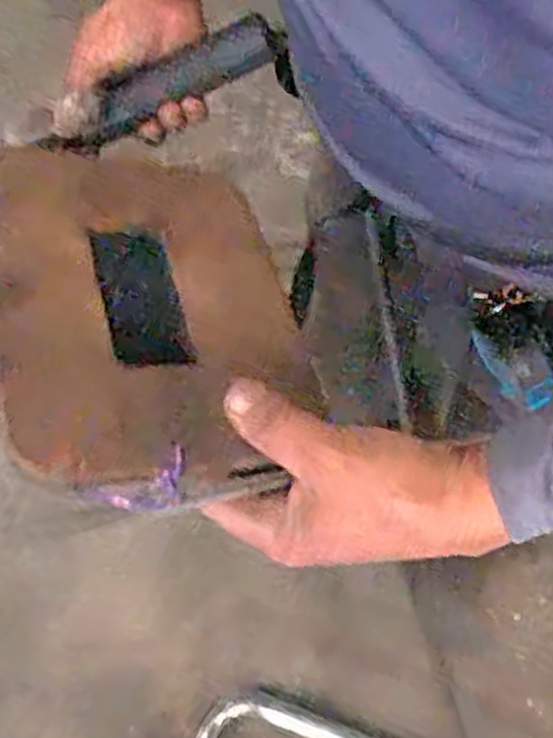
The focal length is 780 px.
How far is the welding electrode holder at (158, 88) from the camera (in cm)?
60.6
